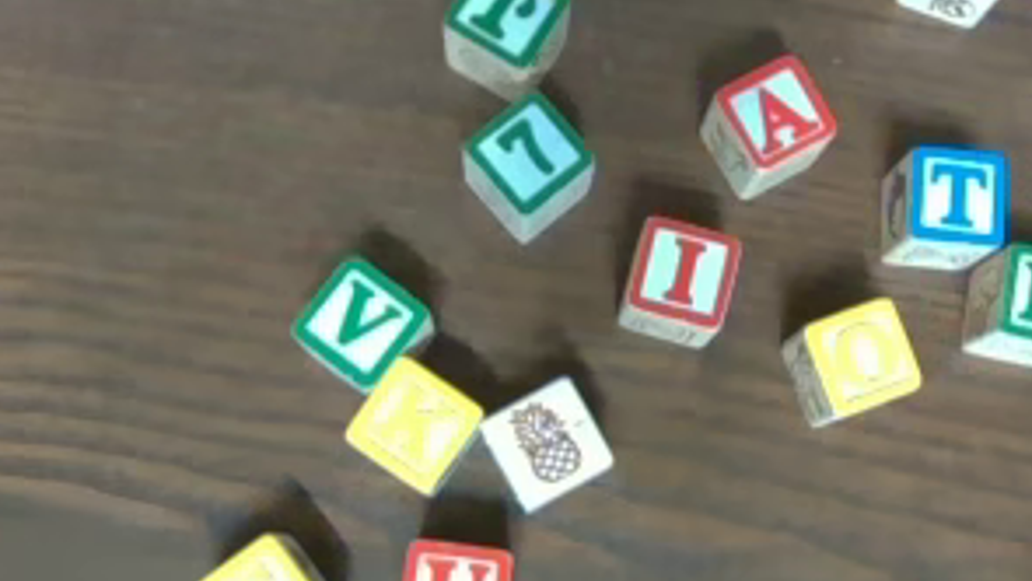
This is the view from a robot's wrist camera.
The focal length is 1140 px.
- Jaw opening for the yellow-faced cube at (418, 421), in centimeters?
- Approximately 3.0 cm.
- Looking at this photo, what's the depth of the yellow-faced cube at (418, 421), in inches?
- Around 13.1 in.
